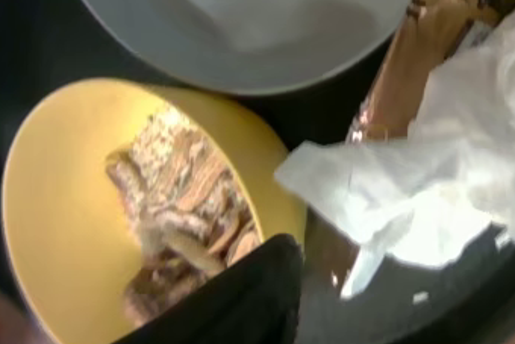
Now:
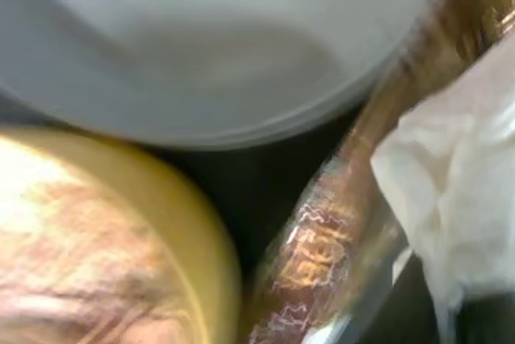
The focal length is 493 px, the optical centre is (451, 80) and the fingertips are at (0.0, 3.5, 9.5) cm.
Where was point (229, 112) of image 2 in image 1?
[294, 65]
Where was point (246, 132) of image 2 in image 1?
[306, 79]
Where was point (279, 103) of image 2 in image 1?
[334, 57]
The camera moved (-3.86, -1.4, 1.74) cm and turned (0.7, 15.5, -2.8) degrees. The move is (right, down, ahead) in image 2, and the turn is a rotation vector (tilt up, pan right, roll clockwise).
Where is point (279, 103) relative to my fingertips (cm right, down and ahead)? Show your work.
Same point in image 1: (334, 57)
Lens distortion: small
Without the rotation = (334, 57) rotated by (-0.7, -15.5, 2.8) degrees = (181, 51)
Disparity in x = 181 − 279 = -98 px
Pixels from centre = 181 − 451 = -270 px
Depth = (focal length × move right − pixels from centre × move ahead) / disparity = (493 × (-3.86) − (-270) × 1.74) / (-98) = (-1902.98 − (-469.8)) / (-98) = -1433.18 / (-98) = 14.6 cm
Right of the camera = (x − centre x) × depth / focal length = (279 − 451) × 14.6 / 493 = -5.1 cm
Down from the camera = (y − centre y) × depth / focal length = (103 − 80) × 14.6 / 493 = 0.7 cm
Offset = (right, down, depth) − fingertips = (-5.1, 0.7, 14.6) − (0.0, 3.5, 9.5) = (-5.1, -2.8, 5.1) cm
Between the fingers? no
